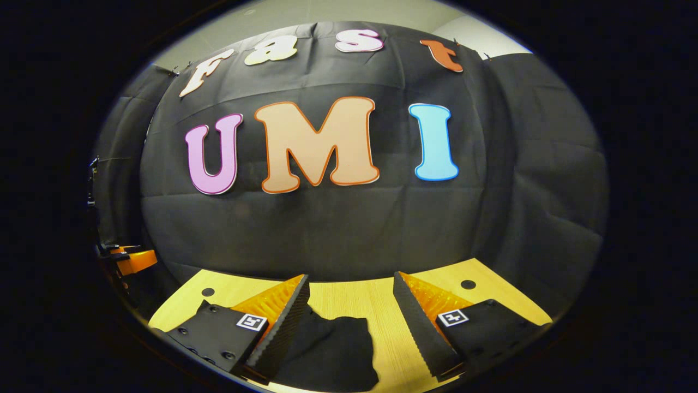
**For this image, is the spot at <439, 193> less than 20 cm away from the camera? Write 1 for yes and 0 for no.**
0

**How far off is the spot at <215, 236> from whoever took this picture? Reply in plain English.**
About 54.4 cm from the camera.

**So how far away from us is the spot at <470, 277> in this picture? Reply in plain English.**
Around 49.0 cm.

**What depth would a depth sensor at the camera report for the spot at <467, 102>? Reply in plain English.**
The spot at <467, 102> sits about 45.0 cm away.

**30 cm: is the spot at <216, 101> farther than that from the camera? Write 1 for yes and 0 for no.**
1

